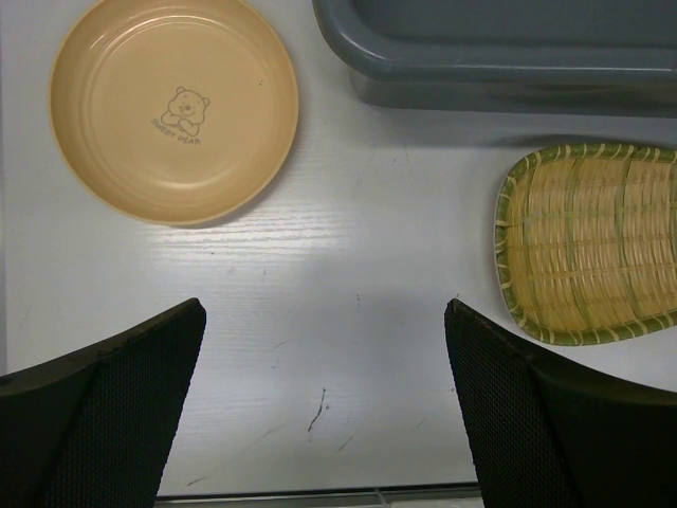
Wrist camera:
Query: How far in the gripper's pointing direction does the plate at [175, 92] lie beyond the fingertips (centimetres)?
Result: That'd be 24.3 cm.
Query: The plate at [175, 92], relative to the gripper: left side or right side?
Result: From what I can see, left.
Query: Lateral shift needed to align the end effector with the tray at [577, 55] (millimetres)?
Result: Looks like 133 mm to the right.
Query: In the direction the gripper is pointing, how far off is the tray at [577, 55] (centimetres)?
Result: Roughly 14.4 cm ahead of the tips.
